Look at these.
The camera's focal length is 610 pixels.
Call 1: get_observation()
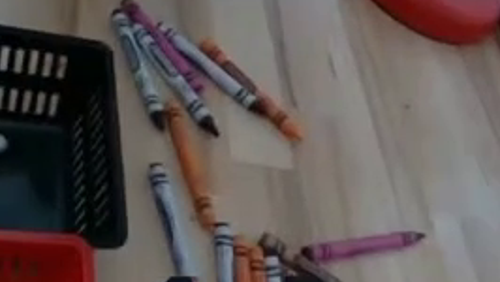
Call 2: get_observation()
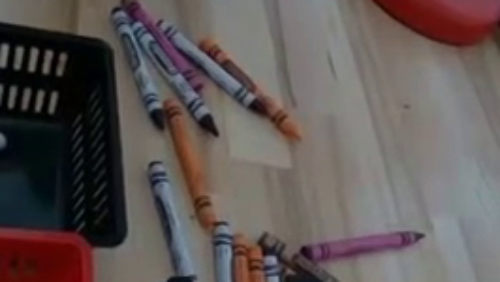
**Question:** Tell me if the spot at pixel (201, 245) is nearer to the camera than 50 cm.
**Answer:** Yes.

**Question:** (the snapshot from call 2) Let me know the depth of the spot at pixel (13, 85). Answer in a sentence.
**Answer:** Its depth is about 29.7 cm.

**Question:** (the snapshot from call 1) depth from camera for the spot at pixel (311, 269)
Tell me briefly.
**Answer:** Estimated at 32.9 cm.

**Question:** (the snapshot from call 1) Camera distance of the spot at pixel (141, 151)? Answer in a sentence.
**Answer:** The camera is 33.5 cm from the spot at pixel (141, 151).

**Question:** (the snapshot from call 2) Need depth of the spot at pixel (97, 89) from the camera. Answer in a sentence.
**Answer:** The depth is 29.1 cm.

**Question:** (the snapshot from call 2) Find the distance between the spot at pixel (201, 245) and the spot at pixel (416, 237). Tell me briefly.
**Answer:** About 14.3 cm, straight-line.

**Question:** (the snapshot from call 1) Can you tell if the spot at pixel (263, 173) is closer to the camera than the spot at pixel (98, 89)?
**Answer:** No.

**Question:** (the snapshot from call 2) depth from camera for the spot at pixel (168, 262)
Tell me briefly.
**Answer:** Looks like 29.9 cm.

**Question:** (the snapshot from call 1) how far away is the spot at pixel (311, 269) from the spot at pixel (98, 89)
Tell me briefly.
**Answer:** Around 14.6 cm, point to point.

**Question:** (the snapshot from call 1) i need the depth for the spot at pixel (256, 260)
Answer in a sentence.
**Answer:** The camera is 31.6 cm from the spot at pixel (256, 260).

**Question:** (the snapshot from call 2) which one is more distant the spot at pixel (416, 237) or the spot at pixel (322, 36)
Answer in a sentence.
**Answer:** The spot at pixel (322, 36) is further away.

